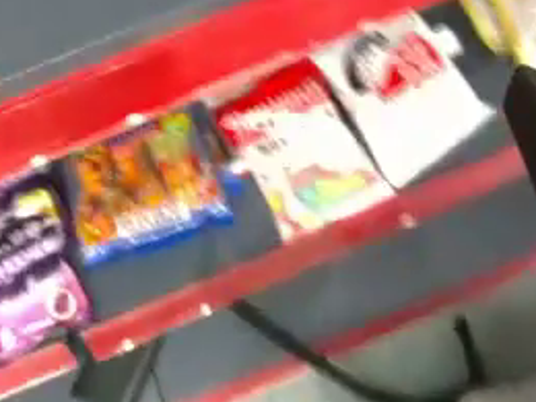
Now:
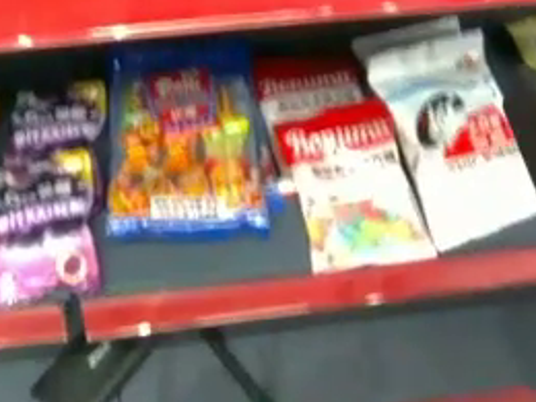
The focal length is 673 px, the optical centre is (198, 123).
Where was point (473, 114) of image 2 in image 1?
[397, 47]
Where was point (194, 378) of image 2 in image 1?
[215, 335]
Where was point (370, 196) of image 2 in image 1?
[316, 160]
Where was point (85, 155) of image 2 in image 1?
[44, 192]
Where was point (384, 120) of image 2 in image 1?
[312, 77]
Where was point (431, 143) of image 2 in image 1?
[363, 87]
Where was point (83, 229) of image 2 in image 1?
[61, 266]
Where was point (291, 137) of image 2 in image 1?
[230, 120]
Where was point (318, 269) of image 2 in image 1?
[287, 238]
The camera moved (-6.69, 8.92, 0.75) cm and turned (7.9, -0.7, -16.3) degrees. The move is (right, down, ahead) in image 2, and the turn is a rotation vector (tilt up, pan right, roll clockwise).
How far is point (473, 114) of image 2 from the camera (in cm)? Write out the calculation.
In image 1: (397, 47)
Lens distortion: small
Without the rotation = (397, 47) rotated by (-7.9, 0.7, 16.3) degrees = (406, 199)
Disparity in y = 199 - 114 = 85 px
Pixels from centre = 199 - 123 = 76 px
Depth = (focal length * move down - pixels from centre * move ahead) / disparity = (673 * 8.92 - 76 * 0.75) / 85 = (6003.16 - 57) / 85 = 5946.16 / 85 = 70.0 cm
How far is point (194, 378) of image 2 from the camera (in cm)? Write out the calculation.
In image 1: (215, 335)
Lens distortion: small
Without the rotation = (215, 335) rotated by (-7.9, 0.7, 16.3) degrees = (147, 438)
Disparity in y = 438 - 378 = 60 px
Pixels from centre = 438 - 123 = 315 px
Depth = (focal length * move down - pixels from centre * move ahead) / disparity = (673 * 8.92 - 315 * 0.75) / 60 = (6003.16 - 236.25) / 60 = 5766.91 / 60 = 96.1 cm
